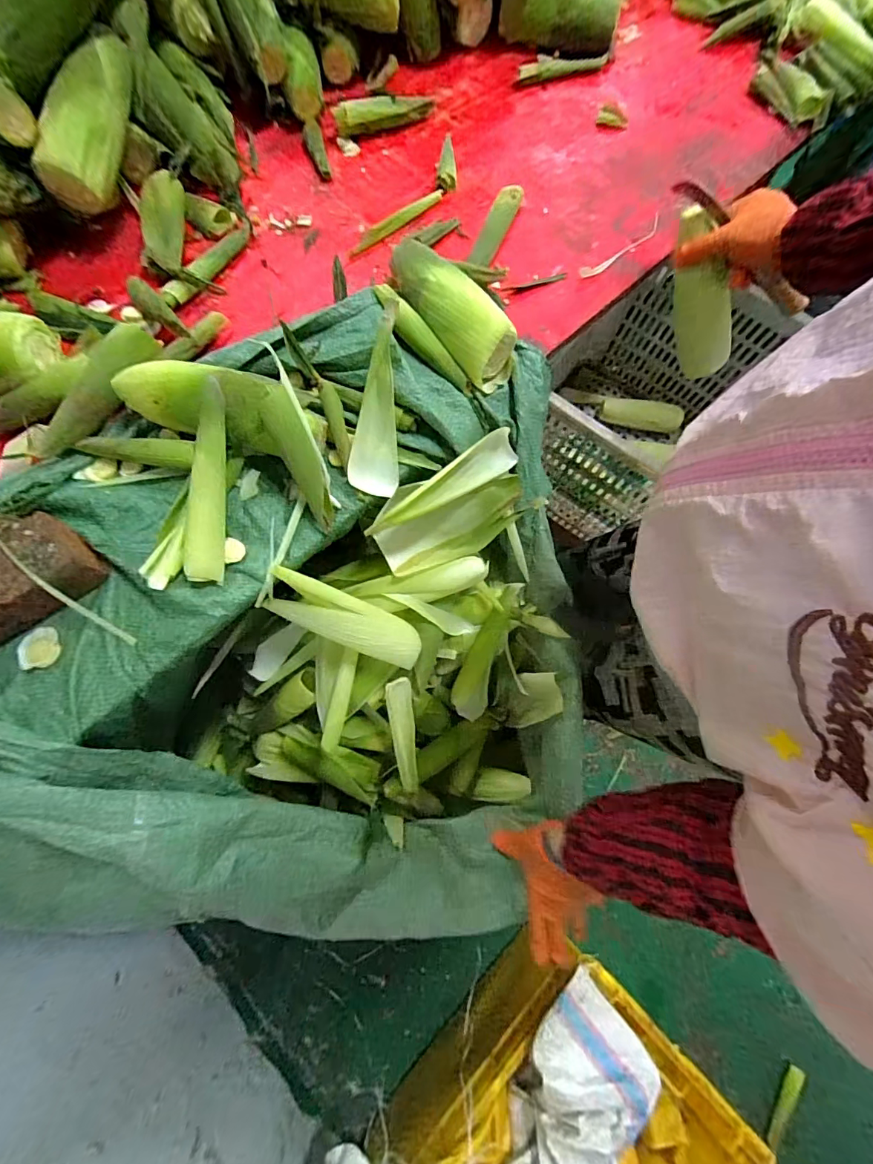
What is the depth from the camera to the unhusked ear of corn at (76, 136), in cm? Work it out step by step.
Edges: (104, 32), (80, 216)
Real size parallel to the image plane ~ 21.3 cm
Size in pixels = sqrt((104 - 80)**2 + (216 - 32)**2) = 186 px
Focal length ~ 440 px
Depth = focal length * real size / size in pixels = 440 * 21.3 / 186 = 50.4 cm
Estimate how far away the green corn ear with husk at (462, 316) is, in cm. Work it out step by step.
Edges: (401, 242), (508, 377)
Real size parallel to the image plane ~ 19.4 cm
Size in pixels = sqrt((508 - 401)**2 + (377 - 242)**2) = 172 px
Depth = focal length * real size / size in pixels = 440 * 19.4 / 172 = 49.6 cm
